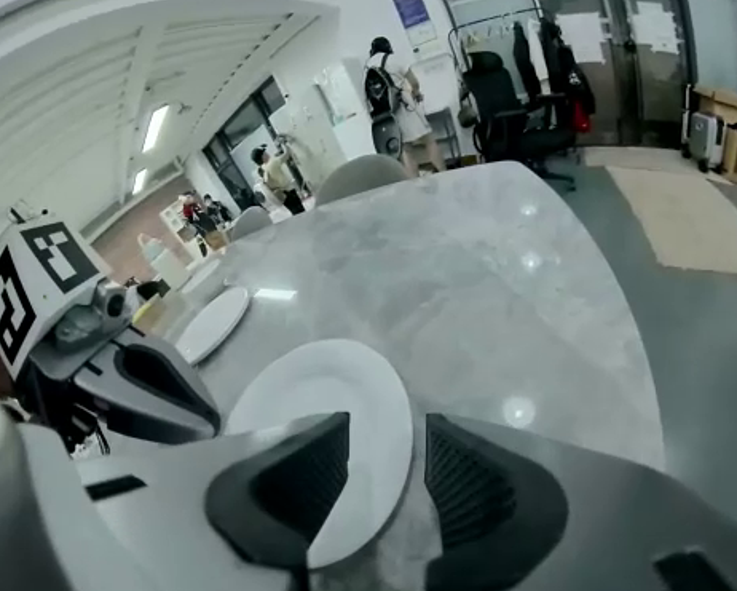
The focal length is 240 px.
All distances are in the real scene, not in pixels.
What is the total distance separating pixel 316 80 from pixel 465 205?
10.713 feet

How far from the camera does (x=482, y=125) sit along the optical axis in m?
2.085

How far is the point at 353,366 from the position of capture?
172 mm

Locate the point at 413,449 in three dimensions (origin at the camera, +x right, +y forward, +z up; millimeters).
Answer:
(24, 120, -87)

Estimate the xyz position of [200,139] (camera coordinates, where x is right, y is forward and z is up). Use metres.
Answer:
(-3.601, 4.043, 3.264)

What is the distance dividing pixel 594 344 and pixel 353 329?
0.183 metres

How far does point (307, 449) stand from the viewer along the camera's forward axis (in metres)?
0.070

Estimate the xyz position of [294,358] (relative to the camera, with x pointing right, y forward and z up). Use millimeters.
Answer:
(-65, 204, -55)

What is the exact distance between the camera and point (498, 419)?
112mm

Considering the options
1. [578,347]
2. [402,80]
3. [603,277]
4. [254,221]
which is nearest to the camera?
[578,347]

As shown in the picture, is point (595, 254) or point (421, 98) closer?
point (595, 254)

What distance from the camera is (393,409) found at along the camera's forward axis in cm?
13.2

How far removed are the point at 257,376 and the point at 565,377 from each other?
23.5cm

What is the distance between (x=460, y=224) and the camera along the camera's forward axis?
0.269 metres

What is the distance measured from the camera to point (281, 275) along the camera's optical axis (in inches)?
14.81

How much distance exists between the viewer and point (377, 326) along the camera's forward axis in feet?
0.671

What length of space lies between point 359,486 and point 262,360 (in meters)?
0.170

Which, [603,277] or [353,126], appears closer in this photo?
[603,277]

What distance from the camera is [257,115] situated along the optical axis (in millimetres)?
3636

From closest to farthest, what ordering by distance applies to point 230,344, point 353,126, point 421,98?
point 230,344 → point 421,98 → point 353,126

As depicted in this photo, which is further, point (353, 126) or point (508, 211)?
point (353, 126)

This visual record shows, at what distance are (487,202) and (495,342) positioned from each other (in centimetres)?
22.0

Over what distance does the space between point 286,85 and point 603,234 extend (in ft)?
13.231
